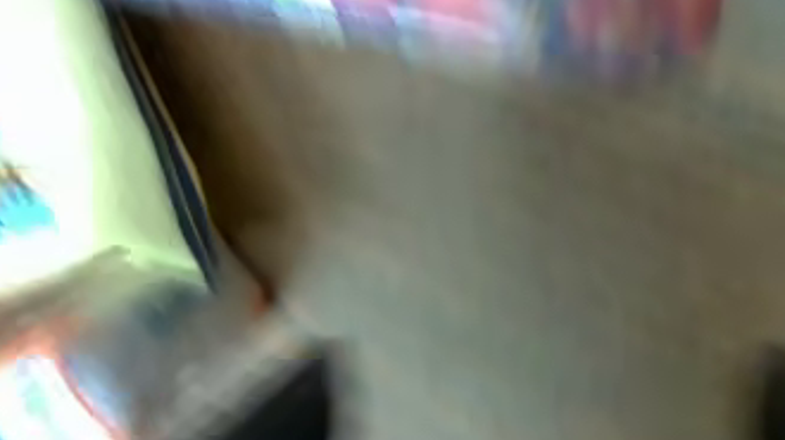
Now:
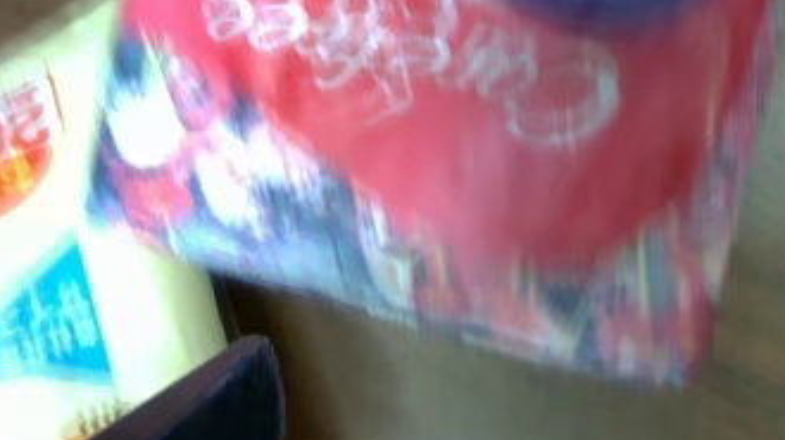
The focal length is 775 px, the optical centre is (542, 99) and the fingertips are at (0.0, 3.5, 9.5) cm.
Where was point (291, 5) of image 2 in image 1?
out of view
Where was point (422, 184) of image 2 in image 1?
out of view
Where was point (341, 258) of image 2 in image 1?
out of view
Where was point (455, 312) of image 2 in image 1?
[383, 0]
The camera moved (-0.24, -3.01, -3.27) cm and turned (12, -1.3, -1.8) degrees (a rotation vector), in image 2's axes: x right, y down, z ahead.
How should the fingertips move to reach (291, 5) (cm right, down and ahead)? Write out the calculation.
Match in image 1: out of view, so can't triangulate
Depth ≈ 13.5 cm
Right of the camera = (x - centre x) * depth / focal length = (291 - 542) * 13.5 / 775 = -4.4 cm
Down from the camera = (y - centre y) * depth / focal length = (5 - 99) * 13.5 / 775 = -1.6 cm
Offset = (right, down, depth) - fingertips = (-4.4, -1.6, 13.5) - (0.0, 3.5, 9.5) = (-4.4, -5.1, 4.0) cm
Is that point where the fingertips would close? no
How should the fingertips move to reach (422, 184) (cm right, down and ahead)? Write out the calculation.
Match in image 1: out of view, so can't triangulate
Depth ≈ 13.3 cm
Right of the camera = (x - centre x) * depth / focal length = (422 - 542) * 13.3 / 775 = -2.1 cm
Down from the camera = (y - centre y) * depth / focal length = (184 - 99) * 13.3 / 775 = 1.5 cm
Offset = (right, down, depth) - fingertips = (-2.1, 1.5, 13.3) - (0.0, 3.5, 9.5) = (-2.1, -2.0, 3.8) cm
Is that point where the fingertips would close? no
